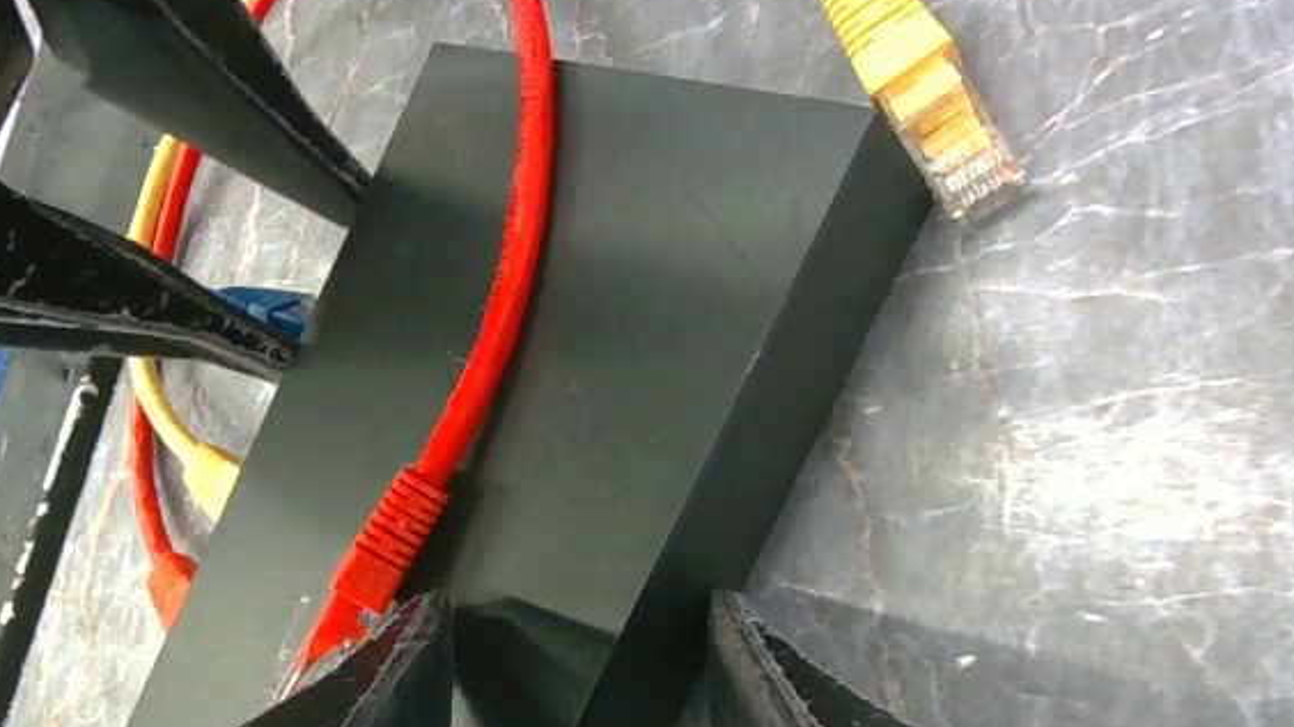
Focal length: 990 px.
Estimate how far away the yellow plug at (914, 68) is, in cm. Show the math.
Actual size ≈ 1.3 cm
Endpoints: (872, 95), (954, 44)
Size in the image = sqrt((954 - 872)^2 + (95 - 44)^2) = 97 px
Depth = focal length * actual size / size in the image = 990 * 1.3 / 97 = 13.3 cm
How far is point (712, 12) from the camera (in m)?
0.18
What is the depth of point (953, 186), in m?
0.14
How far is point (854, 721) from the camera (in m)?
0.09
